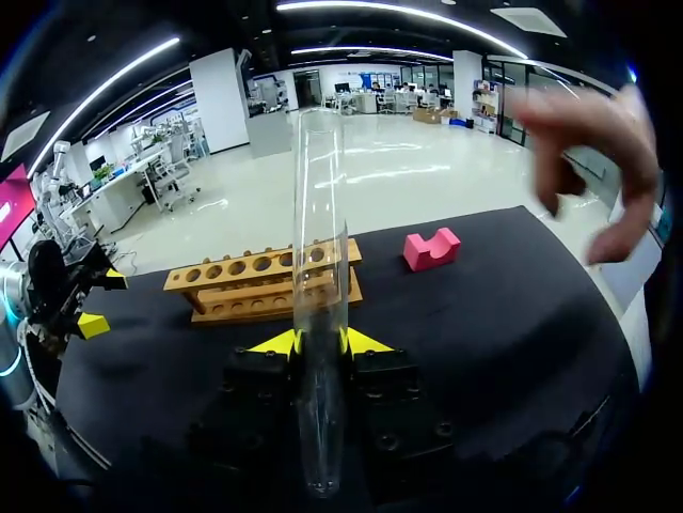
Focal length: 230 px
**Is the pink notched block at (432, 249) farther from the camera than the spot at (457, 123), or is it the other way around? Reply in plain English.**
The spot at (457, 123) lies farther out.

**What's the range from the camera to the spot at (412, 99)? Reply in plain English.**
Maybe 5.19 m.

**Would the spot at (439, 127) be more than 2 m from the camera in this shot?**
yep

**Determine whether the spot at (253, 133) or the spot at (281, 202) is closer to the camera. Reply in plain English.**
That would be the spot at (281, 202).

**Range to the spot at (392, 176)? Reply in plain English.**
The depth is 2.47 m.

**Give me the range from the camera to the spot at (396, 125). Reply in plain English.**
Somewhere near 4.43 m.

